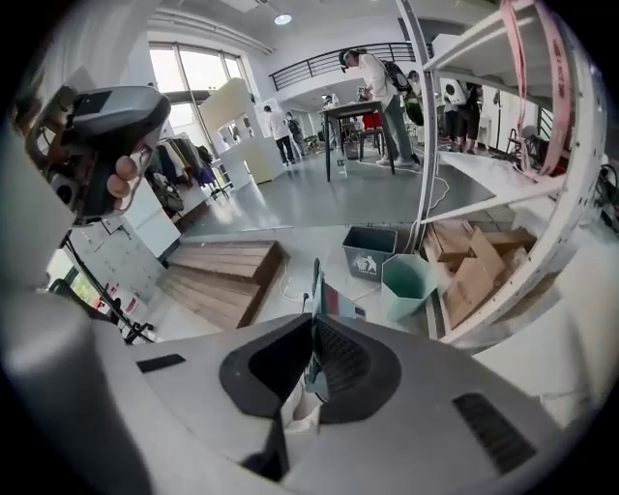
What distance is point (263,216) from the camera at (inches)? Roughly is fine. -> 51 in.
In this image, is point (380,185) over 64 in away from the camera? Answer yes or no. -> No.
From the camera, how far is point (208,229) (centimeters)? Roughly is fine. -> 148 cm.
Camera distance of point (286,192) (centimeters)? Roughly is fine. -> 164 cm.
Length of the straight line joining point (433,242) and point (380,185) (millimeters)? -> 785 mm.
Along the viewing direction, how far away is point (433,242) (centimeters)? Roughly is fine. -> 59 cm.
